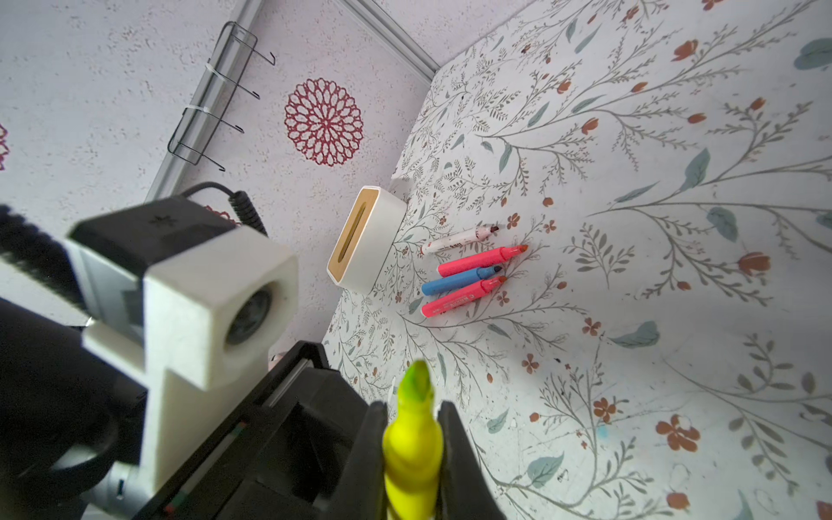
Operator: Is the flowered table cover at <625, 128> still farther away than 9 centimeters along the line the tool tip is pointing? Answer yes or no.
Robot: Yes
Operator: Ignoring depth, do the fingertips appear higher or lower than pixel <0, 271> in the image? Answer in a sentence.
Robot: In the image, the fingertips appear lower than pixel <0, 271>.
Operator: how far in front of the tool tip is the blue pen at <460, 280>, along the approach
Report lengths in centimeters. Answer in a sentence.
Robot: The forward distance from the fingertips along the approach axis to the blue pen at <460, 280> is 21.2 centimeters.
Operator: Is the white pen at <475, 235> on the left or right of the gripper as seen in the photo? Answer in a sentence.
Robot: To line up with the white pen at <475, 235>, the gripper must shift right.
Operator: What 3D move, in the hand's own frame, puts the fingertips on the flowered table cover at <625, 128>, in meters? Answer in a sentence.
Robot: Using the gripper's own axes, the move from the fingertips to the flowered table cover at <625, 128> is 0.180 meters right, 0.065 meters up and 0.196 meters forward.
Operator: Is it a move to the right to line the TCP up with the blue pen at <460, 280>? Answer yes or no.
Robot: Yes
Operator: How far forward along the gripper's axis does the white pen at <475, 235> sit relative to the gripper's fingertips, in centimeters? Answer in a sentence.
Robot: The white pen at <475, 235> lies ahead of the gripper tips, along the gripper axis, by 23.8 centimeters.
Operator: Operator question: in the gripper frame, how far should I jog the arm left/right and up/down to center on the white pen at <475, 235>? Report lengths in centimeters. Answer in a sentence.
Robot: To line the gripper up with the white pen at <475, 235> in its own frame, it should move 7.3 centimeters right and 4.3 centimeters down.
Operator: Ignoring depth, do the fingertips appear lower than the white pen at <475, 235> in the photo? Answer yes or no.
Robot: Yes.
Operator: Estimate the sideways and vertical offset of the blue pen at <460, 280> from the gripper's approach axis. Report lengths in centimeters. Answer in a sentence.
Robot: The alignment correction needed for the blue pen at <460, 280> in the tool frame is 5.6 centimeters right and 8.3 centimeters down.
